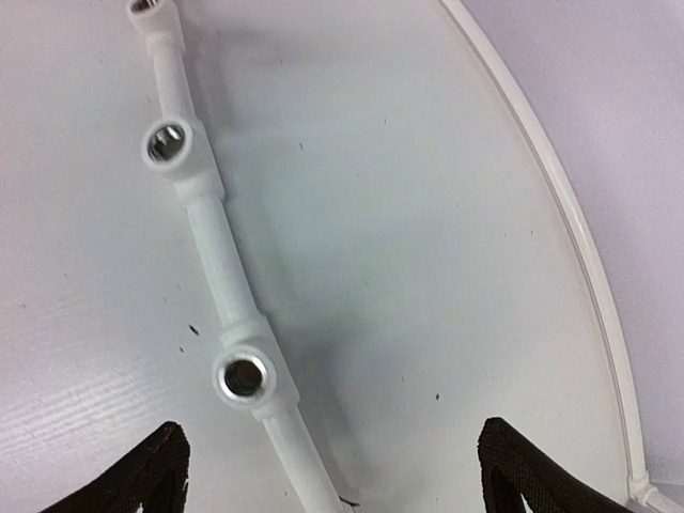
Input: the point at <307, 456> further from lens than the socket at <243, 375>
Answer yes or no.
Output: yes
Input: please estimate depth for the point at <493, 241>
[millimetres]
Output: 354 mm
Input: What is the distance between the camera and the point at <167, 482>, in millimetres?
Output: 81 mm
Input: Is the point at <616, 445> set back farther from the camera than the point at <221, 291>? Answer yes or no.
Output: yes
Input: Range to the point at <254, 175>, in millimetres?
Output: 281 mm
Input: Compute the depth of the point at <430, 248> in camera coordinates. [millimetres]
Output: 322 mm
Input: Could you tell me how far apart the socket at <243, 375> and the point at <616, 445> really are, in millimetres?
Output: 516 mm
